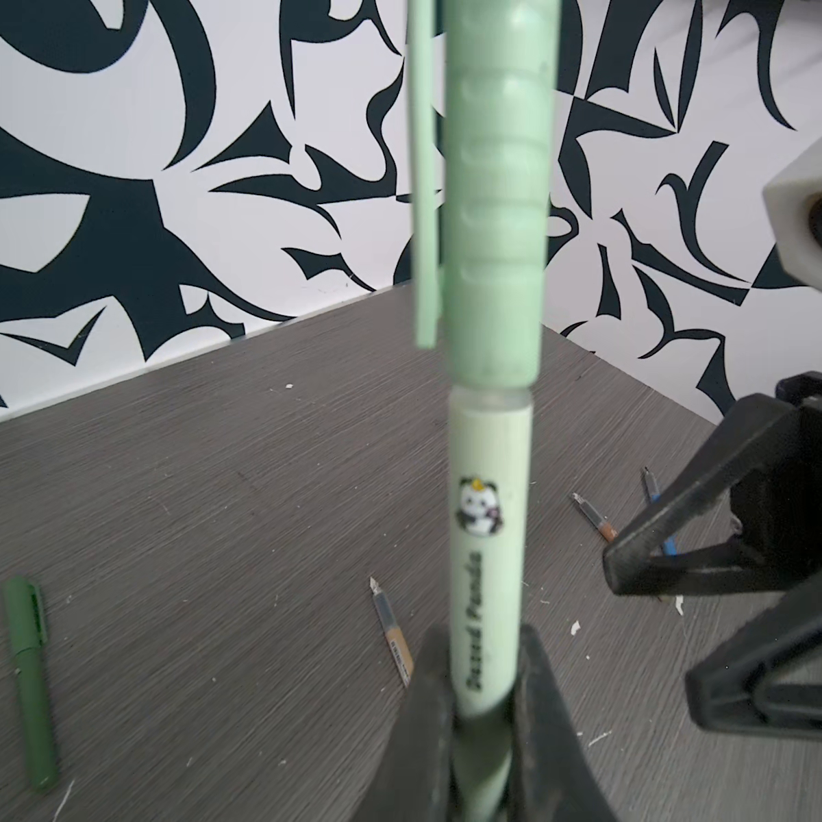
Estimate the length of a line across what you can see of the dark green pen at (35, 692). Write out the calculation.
True span ≈ 13.4 cm
Opposite edges: (20, 576), (48, 789)
Apparent span = sqrt((48 - 20)^2 + (789 - 576)^2) = 215 px
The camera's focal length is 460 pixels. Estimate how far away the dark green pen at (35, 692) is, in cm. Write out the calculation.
Distance = focal length * true span / apparent span = 460 * 13.4 / 215 = 28.7 cm
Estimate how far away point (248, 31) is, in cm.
47.0
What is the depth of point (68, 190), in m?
0.423
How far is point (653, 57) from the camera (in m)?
0.584
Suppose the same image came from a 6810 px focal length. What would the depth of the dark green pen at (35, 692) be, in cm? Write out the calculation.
Distance = focal length * true span / apparent span = 6810 * 13.4 / 215 = 424.4 cm
